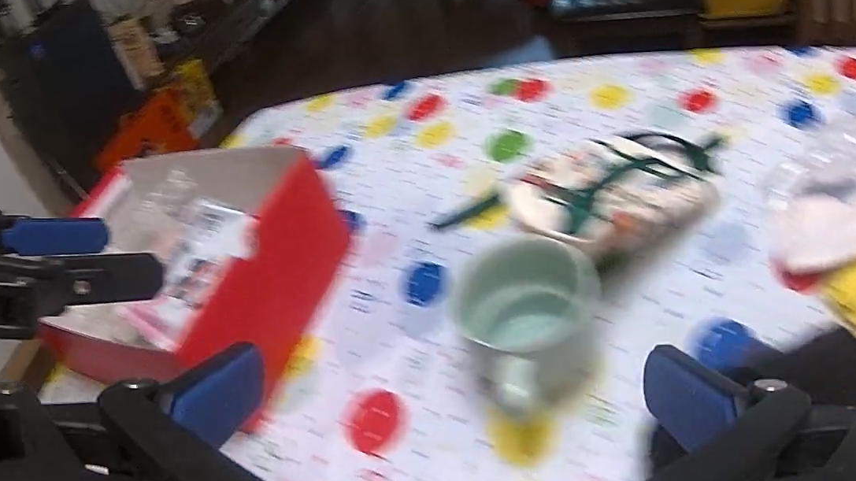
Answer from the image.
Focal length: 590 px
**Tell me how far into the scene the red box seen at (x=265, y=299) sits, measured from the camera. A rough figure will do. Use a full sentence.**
The red box seen at (x=265, y=299) is at a depth of 0.41 m.

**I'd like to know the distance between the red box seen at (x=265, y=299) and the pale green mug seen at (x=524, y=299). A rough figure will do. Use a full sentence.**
The segment joining the red box seen at (x=265, y=299) and the pale green mug seen at (x=524, y=299) has a length of 0.18 m.

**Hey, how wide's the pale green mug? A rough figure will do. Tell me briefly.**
The pale green mug has a width of 0.08 m.

